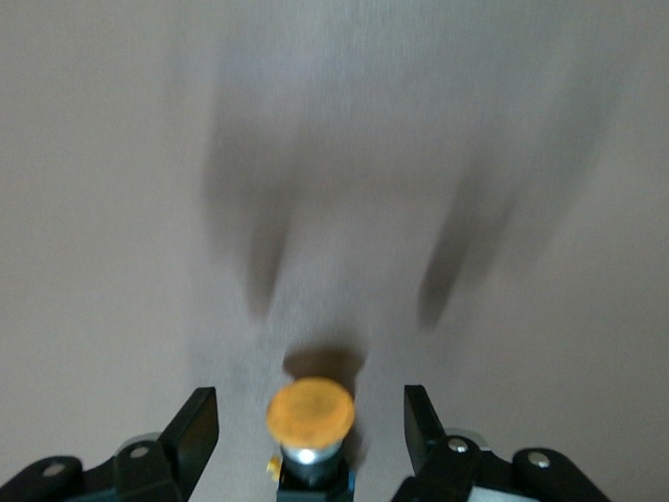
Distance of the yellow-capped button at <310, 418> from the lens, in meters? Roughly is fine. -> 0.17
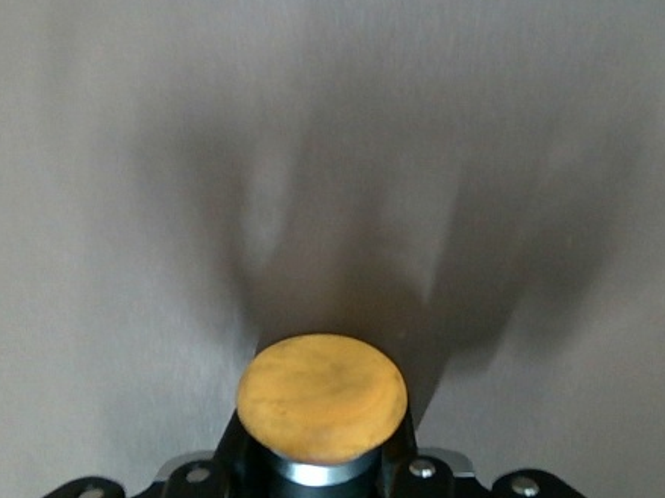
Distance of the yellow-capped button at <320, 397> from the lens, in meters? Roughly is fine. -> 0.14
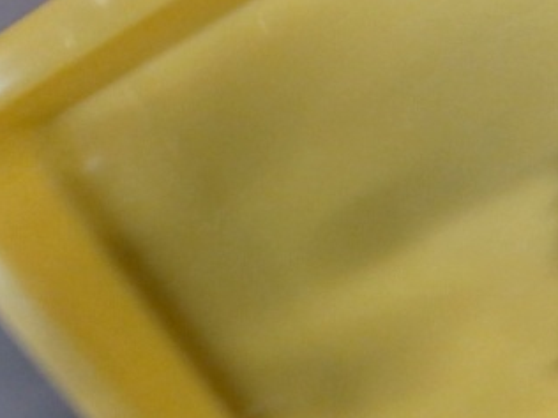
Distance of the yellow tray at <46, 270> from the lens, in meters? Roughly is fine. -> 0.20
